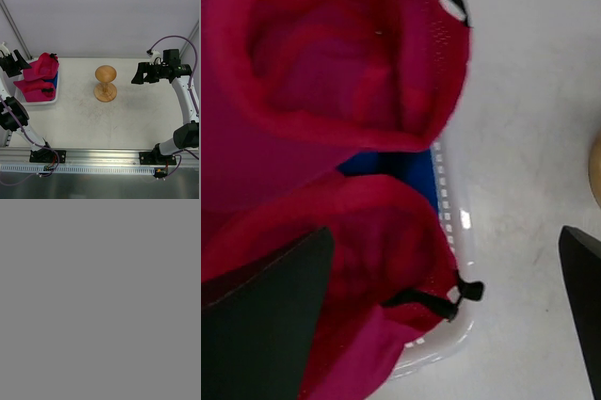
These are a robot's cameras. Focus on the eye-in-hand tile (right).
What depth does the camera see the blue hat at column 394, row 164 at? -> 370mm
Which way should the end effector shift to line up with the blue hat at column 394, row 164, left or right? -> left
